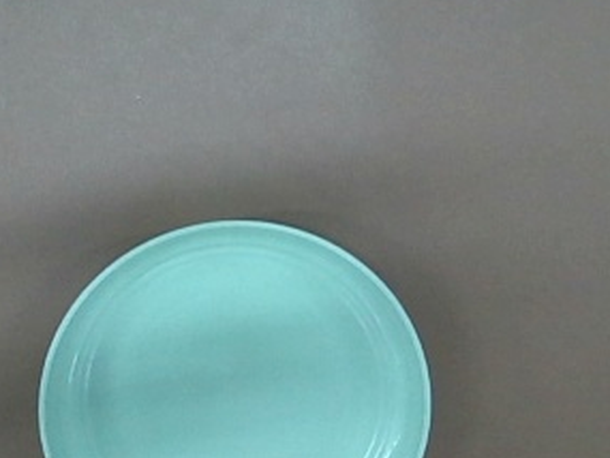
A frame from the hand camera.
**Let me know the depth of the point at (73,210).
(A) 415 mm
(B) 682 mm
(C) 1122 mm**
A

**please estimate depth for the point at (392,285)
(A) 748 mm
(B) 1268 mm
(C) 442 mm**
C

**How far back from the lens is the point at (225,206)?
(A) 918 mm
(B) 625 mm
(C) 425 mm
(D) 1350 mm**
C

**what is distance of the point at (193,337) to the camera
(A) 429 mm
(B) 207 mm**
A

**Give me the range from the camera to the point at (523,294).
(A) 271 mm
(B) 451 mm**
B

